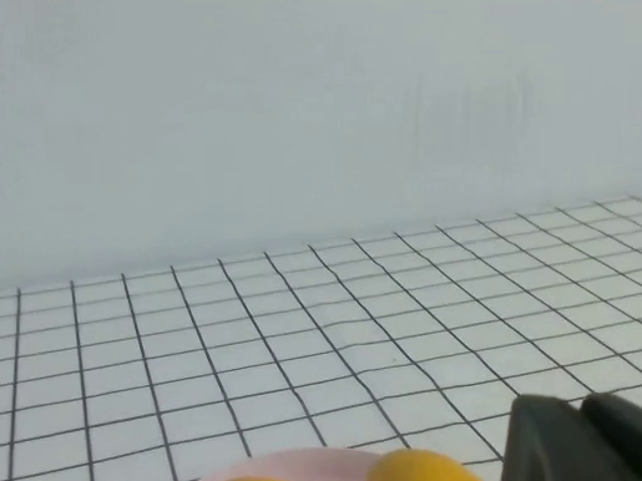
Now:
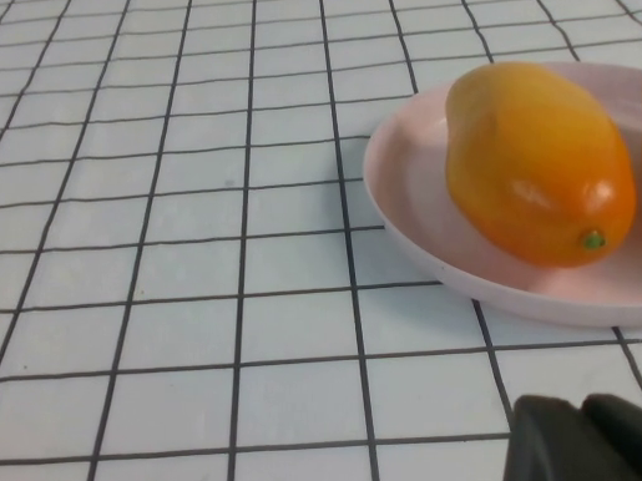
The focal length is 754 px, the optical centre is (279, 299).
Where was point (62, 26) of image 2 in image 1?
out of view
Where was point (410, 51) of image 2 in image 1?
[168, 433]
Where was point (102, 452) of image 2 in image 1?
out of view
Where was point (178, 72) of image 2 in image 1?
out of view
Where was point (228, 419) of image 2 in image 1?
out of view
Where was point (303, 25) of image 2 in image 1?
[64, 406]
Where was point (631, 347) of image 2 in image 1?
out of view
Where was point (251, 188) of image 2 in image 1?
out of view
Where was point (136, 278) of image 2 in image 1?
out of view
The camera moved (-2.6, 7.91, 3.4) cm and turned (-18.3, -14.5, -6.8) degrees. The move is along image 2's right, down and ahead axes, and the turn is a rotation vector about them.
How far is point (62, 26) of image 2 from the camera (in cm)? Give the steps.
Same point in image 1: out of view, so can't triangulate
Estimated depth ≈ 56.2 cm
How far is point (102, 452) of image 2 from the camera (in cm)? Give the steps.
Same point in image 1: out of view, so can't triangulate
Estimated depth ≈ 27.1 cm
